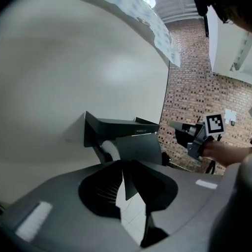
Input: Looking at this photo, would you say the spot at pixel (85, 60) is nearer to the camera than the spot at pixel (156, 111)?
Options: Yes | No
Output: Yes
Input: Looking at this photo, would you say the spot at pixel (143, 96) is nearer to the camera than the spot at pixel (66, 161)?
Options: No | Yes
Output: No
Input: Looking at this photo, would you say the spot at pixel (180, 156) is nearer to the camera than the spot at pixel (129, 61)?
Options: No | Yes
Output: No
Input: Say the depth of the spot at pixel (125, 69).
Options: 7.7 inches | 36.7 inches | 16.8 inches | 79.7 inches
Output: 7.7 inches
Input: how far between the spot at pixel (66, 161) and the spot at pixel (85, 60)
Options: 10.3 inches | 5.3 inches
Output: 10.3 inches
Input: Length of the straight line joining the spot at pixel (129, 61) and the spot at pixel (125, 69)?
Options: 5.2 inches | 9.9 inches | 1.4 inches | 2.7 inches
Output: 1.4 inches
